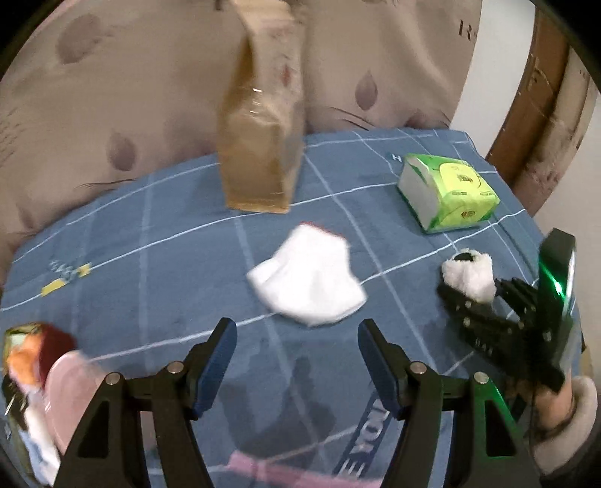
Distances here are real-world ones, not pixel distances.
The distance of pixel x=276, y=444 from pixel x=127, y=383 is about 13.7 centimetres.
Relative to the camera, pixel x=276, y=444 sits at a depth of 14.1 centimetres.
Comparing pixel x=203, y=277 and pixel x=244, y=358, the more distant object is pixel x=203, y=277.
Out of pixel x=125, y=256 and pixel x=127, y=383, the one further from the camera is pixel x=125, y=256.
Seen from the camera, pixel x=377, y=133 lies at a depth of 39.4 centimetres.
